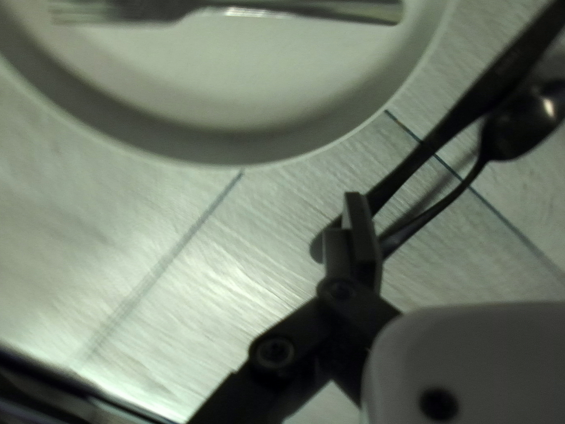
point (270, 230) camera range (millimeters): 292
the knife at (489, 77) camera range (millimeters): 250
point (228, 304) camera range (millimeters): 319
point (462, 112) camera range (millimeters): 258
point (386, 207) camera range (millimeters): 287
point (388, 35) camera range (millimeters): 233
